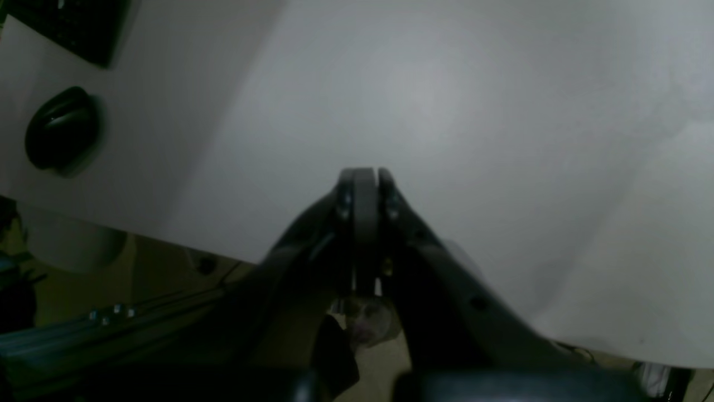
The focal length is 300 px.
[INFO] the point at <406, 170> to the dark mouse located at <63, 128> dist (cm): 35.5
[INFO] farther of the dark mouse located at <63, 128> and the point at <632, 115>: dark mouse located at <63, 128>
[INFO] less depth (the point at <292, 114> vs the point at <51, 371>): point at <292, 114>
[INFO] the point at <195, 344> depth value (cm): 5.2
